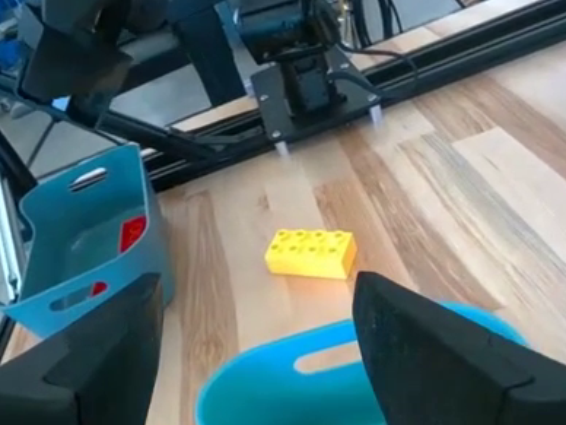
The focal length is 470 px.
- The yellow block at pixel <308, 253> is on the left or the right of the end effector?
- right
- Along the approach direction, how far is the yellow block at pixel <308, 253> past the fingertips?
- 9.1 inches
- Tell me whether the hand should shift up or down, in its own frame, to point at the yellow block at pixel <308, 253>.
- down
